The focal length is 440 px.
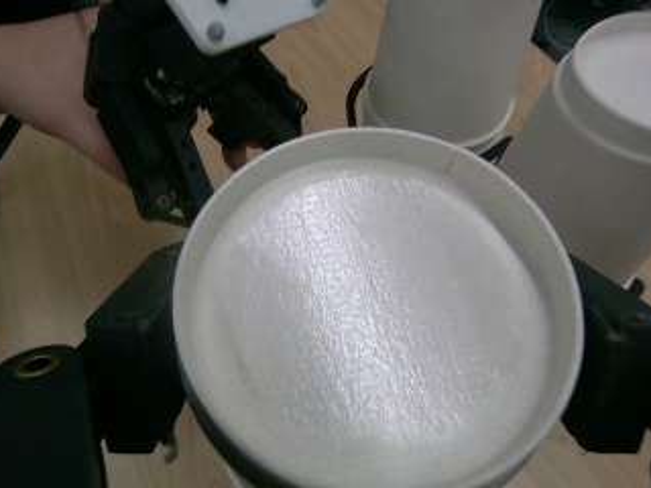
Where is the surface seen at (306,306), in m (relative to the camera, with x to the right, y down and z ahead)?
(-0.003, 0.011, 0.080)

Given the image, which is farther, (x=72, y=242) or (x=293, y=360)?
(x=72, y=242)

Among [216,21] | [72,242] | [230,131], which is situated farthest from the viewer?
[72,242]

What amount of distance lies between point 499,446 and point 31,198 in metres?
0.46

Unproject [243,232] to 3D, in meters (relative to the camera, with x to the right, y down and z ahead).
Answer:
(-0.016, -0.002, 0.086)

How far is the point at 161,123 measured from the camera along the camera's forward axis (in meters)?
0.20

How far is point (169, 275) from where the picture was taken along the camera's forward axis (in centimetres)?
8.1

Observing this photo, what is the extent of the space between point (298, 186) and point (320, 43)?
0.46m

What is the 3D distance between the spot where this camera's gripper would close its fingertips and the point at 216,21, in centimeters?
9.6

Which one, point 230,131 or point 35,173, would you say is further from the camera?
point 35,173

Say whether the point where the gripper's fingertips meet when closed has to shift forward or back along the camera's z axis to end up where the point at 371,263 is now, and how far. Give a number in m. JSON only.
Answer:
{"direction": "back", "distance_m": 0.028}

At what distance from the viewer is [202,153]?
1.413 ft

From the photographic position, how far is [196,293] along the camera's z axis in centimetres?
7.9

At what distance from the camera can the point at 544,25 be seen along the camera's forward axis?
1.52 meters

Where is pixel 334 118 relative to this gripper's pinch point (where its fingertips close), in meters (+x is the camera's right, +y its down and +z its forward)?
(0.002, -0.133, 0.335)

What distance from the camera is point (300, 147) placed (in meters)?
0.09

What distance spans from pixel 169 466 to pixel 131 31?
0.27 meters

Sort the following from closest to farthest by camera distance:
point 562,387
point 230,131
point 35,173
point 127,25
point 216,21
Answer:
point 562,387
point 216,21
point 127,25
point 230,131
point 35,173

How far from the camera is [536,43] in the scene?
1.49 m

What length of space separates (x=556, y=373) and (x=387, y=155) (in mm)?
51

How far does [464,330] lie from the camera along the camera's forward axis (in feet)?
0.26

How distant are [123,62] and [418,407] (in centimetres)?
18.7

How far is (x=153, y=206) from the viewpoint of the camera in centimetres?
20.2

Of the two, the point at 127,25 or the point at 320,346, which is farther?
the point at 127,25

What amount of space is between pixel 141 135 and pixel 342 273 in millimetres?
150

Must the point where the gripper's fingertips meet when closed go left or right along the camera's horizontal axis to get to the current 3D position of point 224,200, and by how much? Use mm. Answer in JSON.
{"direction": "left", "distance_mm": 26}

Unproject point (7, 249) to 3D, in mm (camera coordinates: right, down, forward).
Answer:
(-283, 5, 386)
